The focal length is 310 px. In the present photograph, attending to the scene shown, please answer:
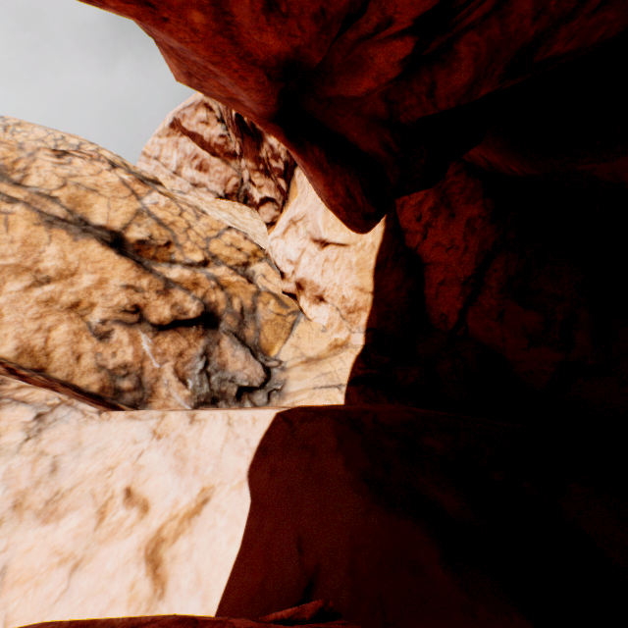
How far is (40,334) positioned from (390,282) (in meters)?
13.7

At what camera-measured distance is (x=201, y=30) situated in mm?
2326

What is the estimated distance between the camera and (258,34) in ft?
8.08

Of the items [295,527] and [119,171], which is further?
[119,171]

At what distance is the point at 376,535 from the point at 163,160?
39421 millimetres

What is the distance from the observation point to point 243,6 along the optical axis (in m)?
2.19

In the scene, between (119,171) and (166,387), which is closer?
(166,387)

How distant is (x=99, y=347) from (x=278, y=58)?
40.2 ft

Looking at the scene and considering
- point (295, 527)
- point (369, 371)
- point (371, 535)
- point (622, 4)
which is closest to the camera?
point (622, 4)

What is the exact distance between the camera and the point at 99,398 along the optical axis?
10.3m

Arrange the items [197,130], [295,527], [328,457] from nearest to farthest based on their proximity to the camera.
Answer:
[295,527], [328,457], [197,130]

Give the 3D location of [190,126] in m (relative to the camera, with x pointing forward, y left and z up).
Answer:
(28.80, 11.29, 17.23)

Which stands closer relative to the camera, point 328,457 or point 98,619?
point 98,619

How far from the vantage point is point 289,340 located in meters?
16.3

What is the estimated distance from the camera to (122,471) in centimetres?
574

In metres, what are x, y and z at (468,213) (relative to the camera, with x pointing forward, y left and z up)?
(11.86, -5.84, 3.80)

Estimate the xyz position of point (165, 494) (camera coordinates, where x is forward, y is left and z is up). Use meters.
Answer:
(4.95, 2.34, -2.84)

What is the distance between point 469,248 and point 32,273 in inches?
650

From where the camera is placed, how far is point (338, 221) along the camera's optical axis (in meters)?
15.8

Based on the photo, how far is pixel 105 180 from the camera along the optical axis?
51.0 feet

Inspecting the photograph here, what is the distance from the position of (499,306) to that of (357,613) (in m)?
11.2

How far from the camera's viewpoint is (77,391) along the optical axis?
10.2 m

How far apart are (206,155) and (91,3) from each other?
105ft
